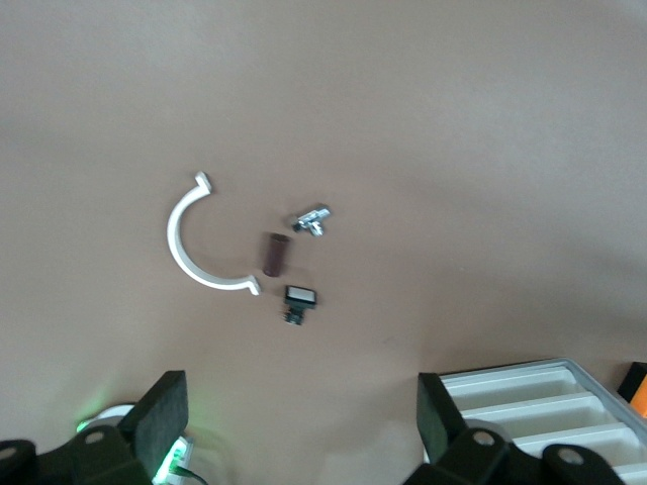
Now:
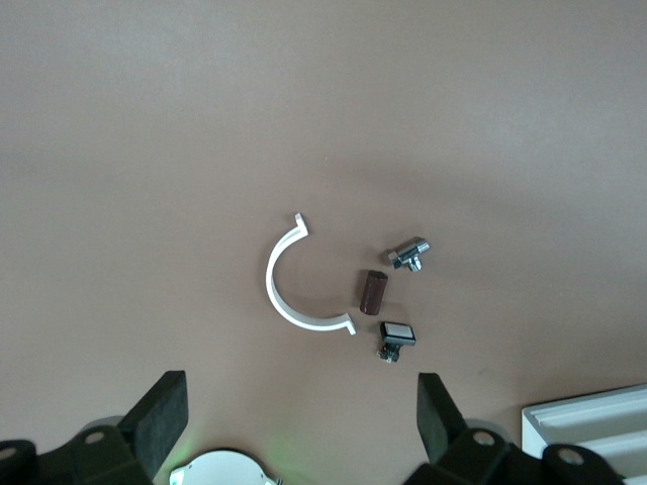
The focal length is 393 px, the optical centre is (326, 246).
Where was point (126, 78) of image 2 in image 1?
[21, 21]
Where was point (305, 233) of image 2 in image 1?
[207, 192]
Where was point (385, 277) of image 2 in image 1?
[287, 240]
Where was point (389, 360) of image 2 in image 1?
[293, 323]
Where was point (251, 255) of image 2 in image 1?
[155, 210]
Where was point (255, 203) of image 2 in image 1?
[158, 159]
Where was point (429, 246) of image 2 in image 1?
[329, 212]
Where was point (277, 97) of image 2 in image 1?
[177, 54]
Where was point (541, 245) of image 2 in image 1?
[441, 218]
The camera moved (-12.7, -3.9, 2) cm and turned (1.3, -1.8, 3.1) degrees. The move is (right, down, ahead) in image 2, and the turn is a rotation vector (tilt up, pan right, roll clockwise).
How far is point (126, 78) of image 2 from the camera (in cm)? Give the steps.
In image 1: (21, 21)
Lens distortion: small
With the camera's turn undone = (21, 21) rotated by (-1.3, 1.8, -3.1) degrees = (33, 54)
Shift in x = 33 - 126 = -93 px
Pixels from centre = 33 - 326 = -293 px
Depth = (focal length * move right - pixels from centre * move ahead) / shift = (393 * (-12.7) - (-293) * 2) / (-93) = (-4991.1 - (-586)) / (-93) = -4405.1 / (-93) = 47.4 cm
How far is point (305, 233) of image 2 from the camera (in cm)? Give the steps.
In image 1: (207, 192)
Lens distortion: small
With the camera's turn undone = (207, 192) rotated by (-1.3, 1.8, -3.1) degrees = (218, 208)
Shift in x = 218 - 305 = -87 px
Pixels from centre = 218 - 326 = -108 px
Depth = (focal length * move right - pixels from centre * move ahead) / shift = (393 * (-12.7) - (-108) * 2) / (-87) = (-4991.1 - (-216)) / (-87) = -4775.1 / (-87) = 54.9 cm
